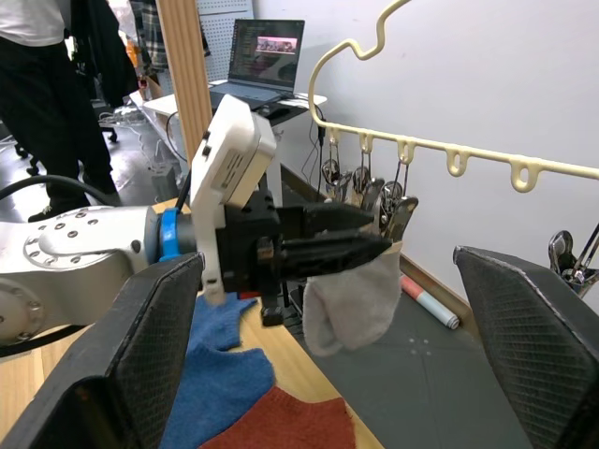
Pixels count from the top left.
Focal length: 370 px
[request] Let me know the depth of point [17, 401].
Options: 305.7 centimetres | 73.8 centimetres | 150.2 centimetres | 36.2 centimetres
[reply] 36.2 centimetres
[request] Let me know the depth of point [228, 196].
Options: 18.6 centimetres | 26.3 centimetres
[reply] 18.6 centimetres
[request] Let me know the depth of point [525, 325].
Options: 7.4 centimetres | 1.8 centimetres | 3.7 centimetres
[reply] 7.4 centimetres
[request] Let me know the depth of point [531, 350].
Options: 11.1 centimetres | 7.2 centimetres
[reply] 7.2 centimetres
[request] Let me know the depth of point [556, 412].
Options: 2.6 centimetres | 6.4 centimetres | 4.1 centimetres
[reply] 6.4 centimetres
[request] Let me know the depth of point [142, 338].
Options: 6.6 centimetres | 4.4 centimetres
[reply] 6.6 centimetres
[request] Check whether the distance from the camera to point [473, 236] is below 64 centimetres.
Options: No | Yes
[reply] No
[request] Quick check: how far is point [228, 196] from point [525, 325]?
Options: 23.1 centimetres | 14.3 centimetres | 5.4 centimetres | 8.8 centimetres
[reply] 14.3 centimetres
